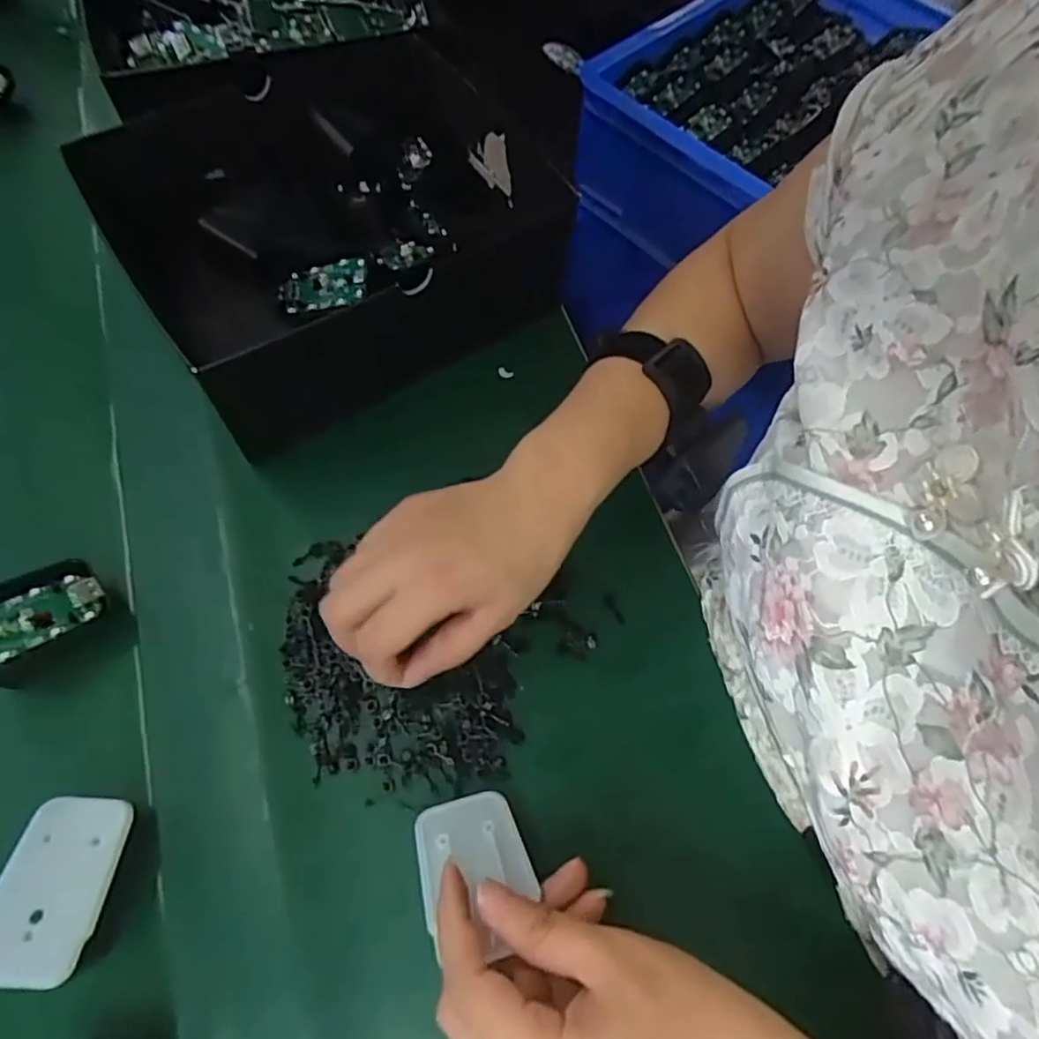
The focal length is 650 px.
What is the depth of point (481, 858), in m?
0.272
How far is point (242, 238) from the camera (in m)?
0.383
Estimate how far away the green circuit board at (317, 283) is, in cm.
42.1
